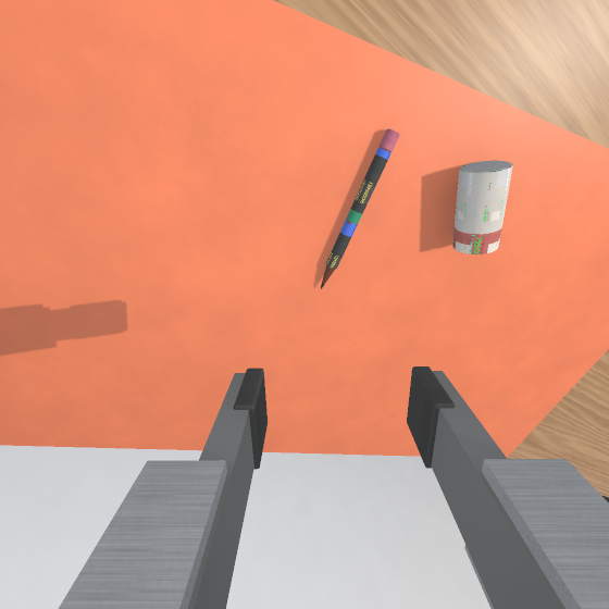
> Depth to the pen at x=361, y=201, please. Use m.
It's 0.229 m away.
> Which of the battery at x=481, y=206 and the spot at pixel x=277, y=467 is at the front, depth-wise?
The nearer one is the battery at x=481, y=206.
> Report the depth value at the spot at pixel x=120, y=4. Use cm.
About 16.4 cm.
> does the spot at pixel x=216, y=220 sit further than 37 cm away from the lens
No.
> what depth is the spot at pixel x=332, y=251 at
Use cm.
About 25.0 cm.
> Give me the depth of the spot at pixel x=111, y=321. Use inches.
The depth is 10.1 in.
